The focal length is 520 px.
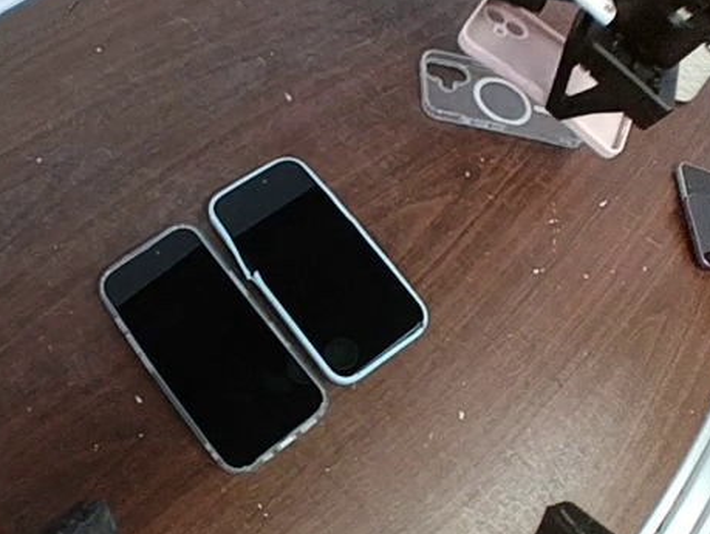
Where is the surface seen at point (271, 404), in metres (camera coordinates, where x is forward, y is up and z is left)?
(0.286, -0.078, 0.047)

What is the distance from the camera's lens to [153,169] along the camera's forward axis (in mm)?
347

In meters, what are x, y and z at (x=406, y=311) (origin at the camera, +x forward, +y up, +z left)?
(0.322, -0.028, -0.032)

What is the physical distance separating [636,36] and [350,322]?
24.0 centimetres

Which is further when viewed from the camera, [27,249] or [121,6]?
[121,6]

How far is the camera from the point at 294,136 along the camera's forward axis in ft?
1.240

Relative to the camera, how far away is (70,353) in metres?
0.284

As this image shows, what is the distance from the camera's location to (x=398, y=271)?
0.345 meters

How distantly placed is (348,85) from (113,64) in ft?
0.659

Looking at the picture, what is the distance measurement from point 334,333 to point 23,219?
0.761 feet

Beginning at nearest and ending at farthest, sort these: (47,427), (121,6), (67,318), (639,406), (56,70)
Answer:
(47,427), (67,318), (639,406), (56,70), (121,6)

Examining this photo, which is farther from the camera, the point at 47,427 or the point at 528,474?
the point at 528,474

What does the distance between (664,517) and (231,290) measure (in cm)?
34.0

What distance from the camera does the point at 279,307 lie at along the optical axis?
310 millimetres

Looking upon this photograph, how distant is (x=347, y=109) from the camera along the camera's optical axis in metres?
0.398

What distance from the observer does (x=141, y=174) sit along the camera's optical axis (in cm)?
34.4

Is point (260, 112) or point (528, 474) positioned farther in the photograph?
point (260, 112)

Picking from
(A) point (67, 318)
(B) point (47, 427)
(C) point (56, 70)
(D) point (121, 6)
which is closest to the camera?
(B) point (47, 427)

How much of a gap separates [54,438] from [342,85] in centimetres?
33.5

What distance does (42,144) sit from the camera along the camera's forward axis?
0.341 m

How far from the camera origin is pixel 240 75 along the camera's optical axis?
397 millimetres

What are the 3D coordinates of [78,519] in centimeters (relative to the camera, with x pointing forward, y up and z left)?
(7.9, -4.7, 5.0)

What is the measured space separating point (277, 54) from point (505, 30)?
18.8 cm
